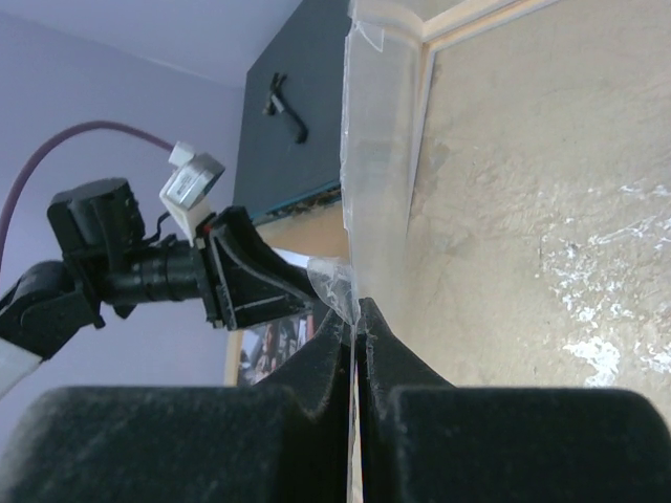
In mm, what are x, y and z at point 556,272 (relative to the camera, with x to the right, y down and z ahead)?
(138, 13, 277)

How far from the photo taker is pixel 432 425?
3.2cm

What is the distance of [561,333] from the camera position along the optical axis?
0.881 ft

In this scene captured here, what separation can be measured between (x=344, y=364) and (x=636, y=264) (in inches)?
8.43

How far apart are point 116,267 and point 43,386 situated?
1.812 ft

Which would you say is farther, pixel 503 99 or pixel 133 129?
pixel 133 129

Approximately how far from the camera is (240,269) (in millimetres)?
419

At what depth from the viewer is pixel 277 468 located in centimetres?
3.3

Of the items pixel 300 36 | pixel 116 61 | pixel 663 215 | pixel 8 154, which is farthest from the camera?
pixel 116 61

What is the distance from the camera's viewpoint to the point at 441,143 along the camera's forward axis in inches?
15.48

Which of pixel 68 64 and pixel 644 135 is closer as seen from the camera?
pixel 644 135

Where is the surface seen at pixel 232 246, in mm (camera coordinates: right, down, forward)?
(-90, -4, 405)

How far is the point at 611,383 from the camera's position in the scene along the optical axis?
0.778 feet

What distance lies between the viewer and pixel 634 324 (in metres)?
0.231

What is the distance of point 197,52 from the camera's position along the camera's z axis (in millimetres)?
860

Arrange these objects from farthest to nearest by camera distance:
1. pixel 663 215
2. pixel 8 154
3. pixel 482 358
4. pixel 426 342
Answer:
pixel 8 154, pixel 426 342, pixel 482 358, pixel 663 215

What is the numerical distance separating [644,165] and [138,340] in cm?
87.0

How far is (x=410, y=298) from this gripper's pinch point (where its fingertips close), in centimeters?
26.5

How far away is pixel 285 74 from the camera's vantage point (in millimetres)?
653

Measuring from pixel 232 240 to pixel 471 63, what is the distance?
253 millimetres

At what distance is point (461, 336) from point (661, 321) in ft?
0.471

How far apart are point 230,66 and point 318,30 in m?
0.389

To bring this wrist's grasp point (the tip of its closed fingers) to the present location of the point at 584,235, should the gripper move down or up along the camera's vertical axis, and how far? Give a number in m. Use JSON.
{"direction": "up", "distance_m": 0.027}

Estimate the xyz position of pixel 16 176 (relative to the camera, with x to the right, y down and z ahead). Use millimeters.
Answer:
(-550, -129, 811)

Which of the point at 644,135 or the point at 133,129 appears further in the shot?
the point at 133,129

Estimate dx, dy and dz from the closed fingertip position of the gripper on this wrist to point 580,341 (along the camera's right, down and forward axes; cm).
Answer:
(13.7, 3.5, 10.8)

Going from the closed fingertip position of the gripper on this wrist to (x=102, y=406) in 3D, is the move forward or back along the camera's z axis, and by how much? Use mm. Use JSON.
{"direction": "back", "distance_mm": 115}
